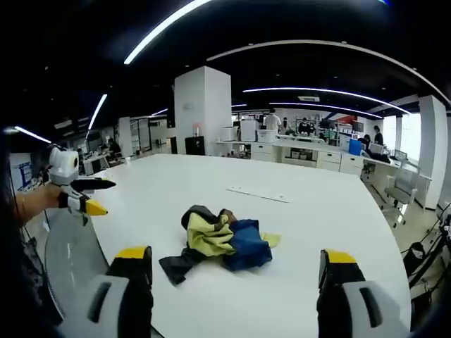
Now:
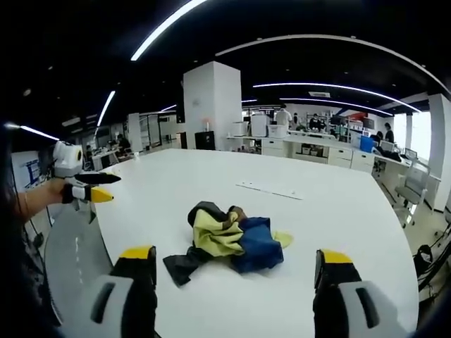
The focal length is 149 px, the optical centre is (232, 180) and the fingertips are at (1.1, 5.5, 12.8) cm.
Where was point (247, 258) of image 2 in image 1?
[238, 257]
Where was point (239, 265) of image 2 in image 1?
[230, 264]
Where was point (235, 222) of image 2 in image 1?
[226, 224]
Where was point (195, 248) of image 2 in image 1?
[189, 249]
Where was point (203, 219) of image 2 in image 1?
[196, 221]
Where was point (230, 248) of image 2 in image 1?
[221, 248]
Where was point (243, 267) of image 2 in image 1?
[234, 266]
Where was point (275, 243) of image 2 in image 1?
[263, 242]
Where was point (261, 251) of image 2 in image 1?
[250, 250]
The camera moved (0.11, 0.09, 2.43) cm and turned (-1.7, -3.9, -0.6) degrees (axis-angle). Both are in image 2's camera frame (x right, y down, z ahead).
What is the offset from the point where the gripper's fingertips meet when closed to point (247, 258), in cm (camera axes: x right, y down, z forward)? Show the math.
Same point in image 1: (238, 257)
Lens distortion: small
Without the rotation = (238, 257) rotated by (1.7, 3.9, 0.6) degrees = (247, 252)
Shift in y = 252 - 258 = -6 px, too small to triangulate
Depth by eye ~ 25.4 cm
Right of the camera ~ 2.8 cm
Down from the camera ~ 14.8 cm
From the fingertips = (right, down, depth) - fingertips = (2.8, 14.8, 25.4) - (1.1, 5.5, 12.8) = (1.7, 9.3, 12.6) cm
Would the fingertips close on that exact spot? no
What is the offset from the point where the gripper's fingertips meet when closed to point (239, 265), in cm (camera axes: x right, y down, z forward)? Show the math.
Same point in image 1: (230, 264)
Lens distortion: too large to triangulate
Depth by eye ~ 26.5 cm
Right of the camera ~ 1.3 cm
Down from the camera ~ 17.3 cm
From the fingertips = (right, down, depth) - fingertips = (1.3, 17.3, 26.5) - (1.1, 5.5, 12.8) = (0.2, 11.8, 13.7) cm
Would the fingertips close on that exact spot? no
